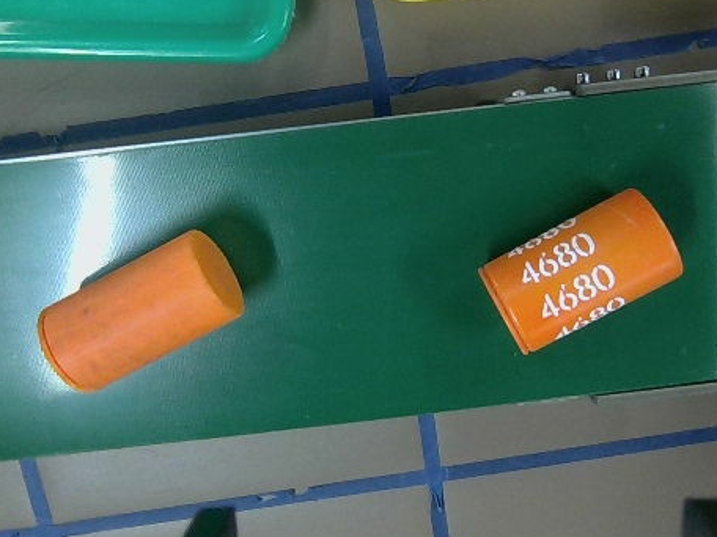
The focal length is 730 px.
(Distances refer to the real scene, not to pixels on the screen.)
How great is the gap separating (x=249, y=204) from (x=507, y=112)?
0.13 metres

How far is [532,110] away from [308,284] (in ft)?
0.44

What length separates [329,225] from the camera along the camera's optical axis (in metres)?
0.35

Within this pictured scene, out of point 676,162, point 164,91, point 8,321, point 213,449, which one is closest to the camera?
point 676,162

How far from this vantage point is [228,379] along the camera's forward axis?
373 millimetres

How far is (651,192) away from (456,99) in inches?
4.69

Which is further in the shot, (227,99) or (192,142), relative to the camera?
(227,99)

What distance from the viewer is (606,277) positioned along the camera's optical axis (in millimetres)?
328

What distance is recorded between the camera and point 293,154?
0.34 metres

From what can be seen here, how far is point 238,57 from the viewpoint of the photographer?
1.228 ft

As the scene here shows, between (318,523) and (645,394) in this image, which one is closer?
(645,394)

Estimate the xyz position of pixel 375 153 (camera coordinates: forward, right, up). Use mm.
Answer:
(341, 8, 54)

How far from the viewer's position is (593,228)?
33.0 cm

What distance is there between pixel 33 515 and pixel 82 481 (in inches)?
1.60

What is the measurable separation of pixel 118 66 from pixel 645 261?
291 millimetres

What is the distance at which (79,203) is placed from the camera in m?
0.35

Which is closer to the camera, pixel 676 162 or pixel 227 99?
pixel 676 162

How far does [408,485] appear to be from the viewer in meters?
0.46

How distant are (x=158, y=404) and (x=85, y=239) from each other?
0.295ft

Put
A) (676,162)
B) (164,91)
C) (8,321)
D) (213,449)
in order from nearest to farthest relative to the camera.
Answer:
(676,162) → (8,321) → (164,91) → (213,449)

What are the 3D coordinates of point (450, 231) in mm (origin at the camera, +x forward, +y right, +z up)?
(350, 44, 18)

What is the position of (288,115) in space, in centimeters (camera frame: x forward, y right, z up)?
(40.7, -3.9, 8.5)

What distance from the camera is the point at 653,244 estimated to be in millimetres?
324
